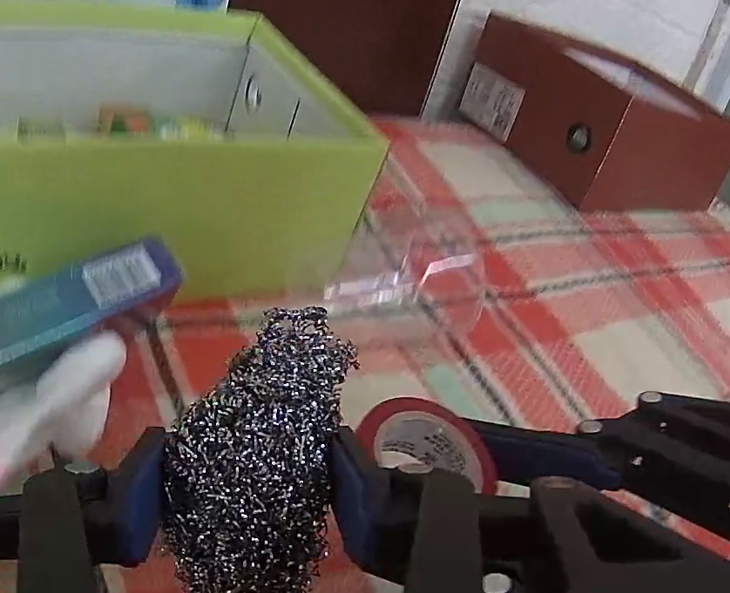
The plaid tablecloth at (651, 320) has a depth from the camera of 43.7 cm.
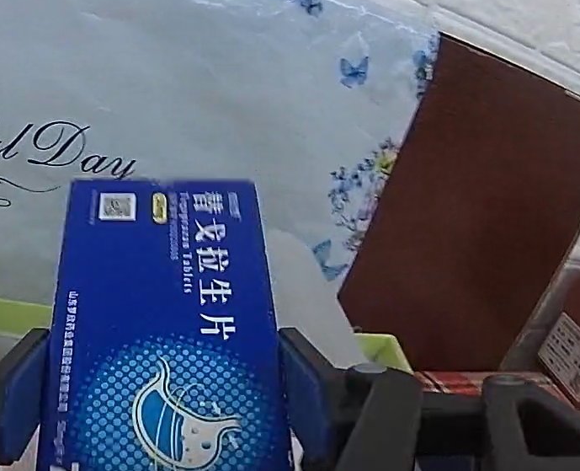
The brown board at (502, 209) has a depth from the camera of 43.0 cm.
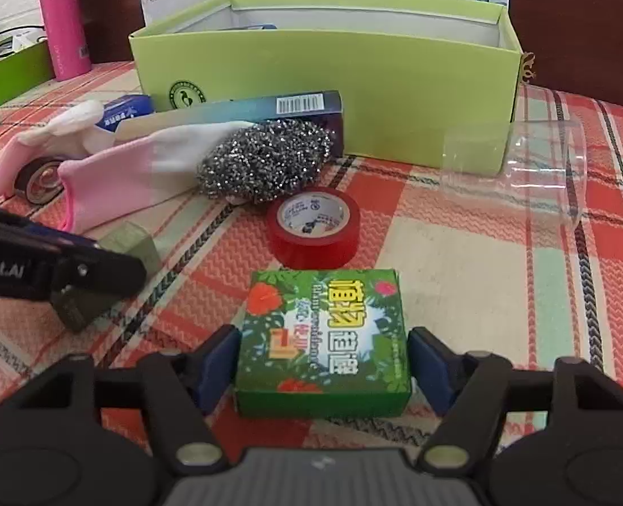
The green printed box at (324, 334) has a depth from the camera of 13.5 cm.
